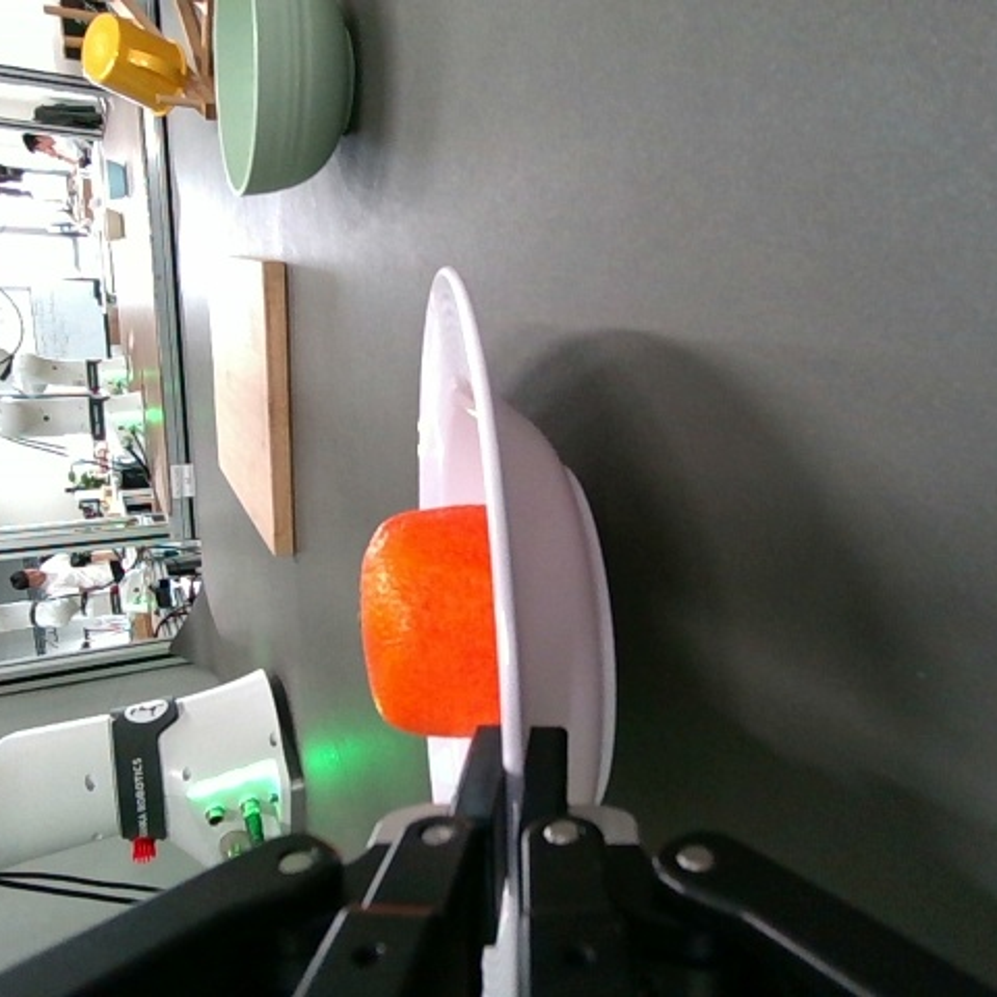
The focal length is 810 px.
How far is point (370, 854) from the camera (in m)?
0.123
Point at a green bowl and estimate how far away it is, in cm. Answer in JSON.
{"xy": [285, 71], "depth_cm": 38.4}
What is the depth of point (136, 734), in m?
0.723
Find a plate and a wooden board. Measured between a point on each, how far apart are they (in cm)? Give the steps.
Plate: pixel (505, 457), depth: about 16.8 cm
Wooden board: pixel (248, 289), depth: about 66.5 cm
Offset in the image plane: about 29.7 cm
Depth offset = 66.5 - 16.8 = 49.7 cm
Distance = sqrt(offset in the image plane^2 + depth offset^2) = sqrt(29.7^2 + 49.7^2) = 57.9 cm
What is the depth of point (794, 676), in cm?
18.4
